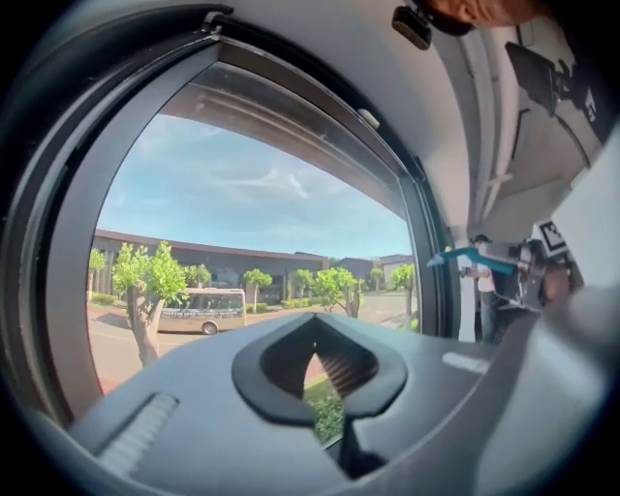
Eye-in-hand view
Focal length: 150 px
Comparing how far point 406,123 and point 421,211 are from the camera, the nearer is point 406,123.
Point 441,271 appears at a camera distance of 0.442 meters.
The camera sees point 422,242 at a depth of 0.484 meters.
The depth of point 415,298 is 0.466 meters.
